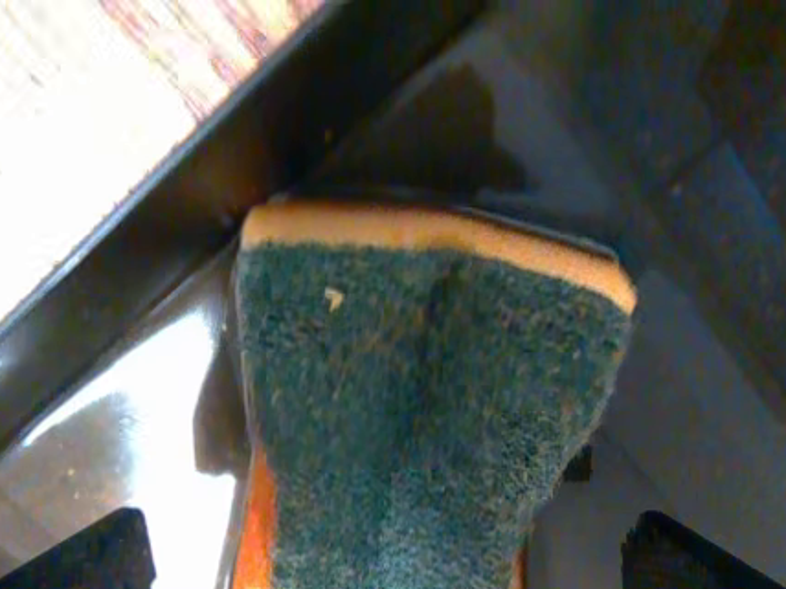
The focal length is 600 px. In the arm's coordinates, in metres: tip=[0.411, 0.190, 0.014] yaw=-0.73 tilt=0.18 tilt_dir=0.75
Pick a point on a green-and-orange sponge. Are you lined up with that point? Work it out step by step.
Green-and-orange sponge: at (421, 441)
Spot straight below the gripper: (382, 542)
Offset right in the picture ≈ 0.006 m
Offset up in the picture ≈ 0.022 m
Picture right, in the arm's axes = (cos(yaw), sin(yaw)) = (cos(-0.73), sin(-0.73)) = (0.745, -0.667)
Picture up, in the arm's axes = (-sin(yaw), cos(yaw)) = (0.667, 0.745)
Move = offset right · picture right + offset up · picture up = 0.006 · (0.745, -0.667) + 0.022 · (0.667, 0.745) = (0.019, 0.012) m
Target = tip + move = (0.411, 0.190) + (0.019, 0.012) = (0.430, 0.202) m
Length of the move = √(0.019² + 0.012²) = 0.022 m
Lined up (within 0.02 m)? 0.022 ≥ 0.02, so no
